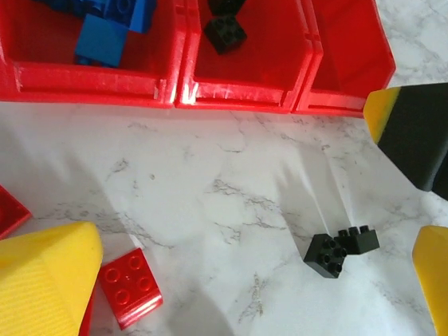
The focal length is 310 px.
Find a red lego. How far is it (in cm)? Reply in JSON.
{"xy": [126, 279], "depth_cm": 21.3}
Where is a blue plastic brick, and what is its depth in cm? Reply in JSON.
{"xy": [101, 41], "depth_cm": 24.2}
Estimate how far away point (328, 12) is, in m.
0.423
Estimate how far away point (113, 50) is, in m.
0.244
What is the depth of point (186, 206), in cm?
27.0
